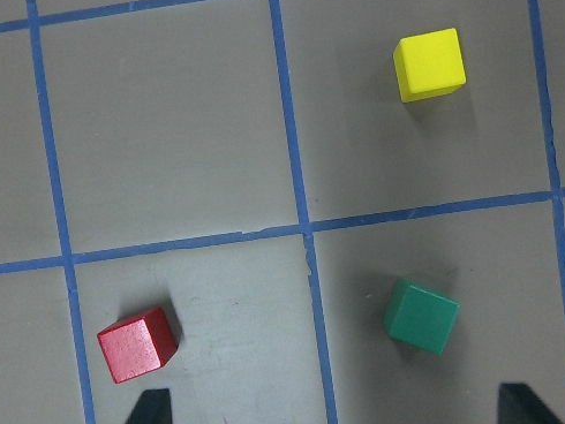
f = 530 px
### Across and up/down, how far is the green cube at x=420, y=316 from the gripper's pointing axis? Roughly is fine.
Aligning the claw with the green cube at x=420, y=316 in gripper coordinates takes 10 centimeters to the right and 7 centimeters down.

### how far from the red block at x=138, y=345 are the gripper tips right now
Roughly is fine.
I estimate 36 centimeters.

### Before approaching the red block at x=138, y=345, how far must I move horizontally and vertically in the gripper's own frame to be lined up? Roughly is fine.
The alignment correction needed for the red block at x=138, y=345 in gripper coordinates is 15 centimeters to the left and 10 centimeters down.

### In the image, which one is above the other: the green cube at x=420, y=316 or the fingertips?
The green cube at x=420, y=316 appears above the fingertips in the image.

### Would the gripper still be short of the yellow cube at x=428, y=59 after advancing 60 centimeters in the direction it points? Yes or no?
No

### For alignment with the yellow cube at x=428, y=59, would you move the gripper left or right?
That's right.

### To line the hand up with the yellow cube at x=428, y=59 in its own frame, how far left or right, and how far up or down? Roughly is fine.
The gripper should go 11 centimeters to the right and 15 centimeters up.

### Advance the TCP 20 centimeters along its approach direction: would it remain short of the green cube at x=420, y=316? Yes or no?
Yes

